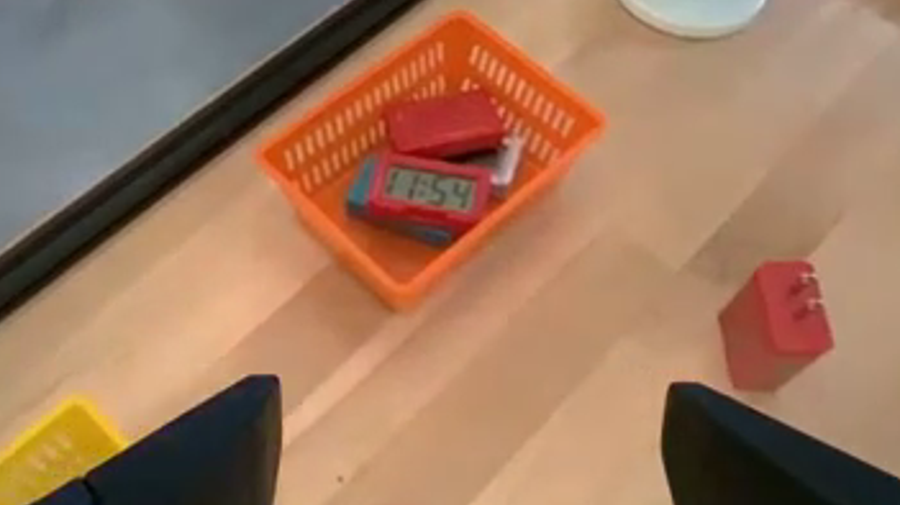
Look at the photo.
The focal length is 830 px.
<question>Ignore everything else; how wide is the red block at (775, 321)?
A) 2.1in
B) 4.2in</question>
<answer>A</answer>
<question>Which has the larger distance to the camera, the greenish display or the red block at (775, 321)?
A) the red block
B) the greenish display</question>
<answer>B</answer>
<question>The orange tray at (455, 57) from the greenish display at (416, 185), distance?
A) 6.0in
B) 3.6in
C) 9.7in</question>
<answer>B</answer>
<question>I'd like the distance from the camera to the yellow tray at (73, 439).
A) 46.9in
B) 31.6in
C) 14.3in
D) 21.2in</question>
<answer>C</answer>
